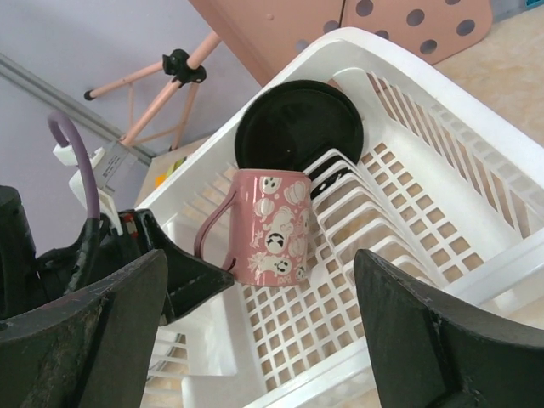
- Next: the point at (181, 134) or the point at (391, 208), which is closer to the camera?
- the point at (391, 208)
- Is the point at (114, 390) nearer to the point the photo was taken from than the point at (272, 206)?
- yes
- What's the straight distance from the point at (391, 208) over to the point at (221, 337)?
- 9.7 inches
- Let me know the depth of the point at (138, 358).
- 4.5 inches
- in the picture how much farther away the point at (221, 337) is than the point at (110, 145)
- 5.5 inches
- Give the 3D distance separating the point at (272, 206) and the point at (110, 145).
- 6.1 inches
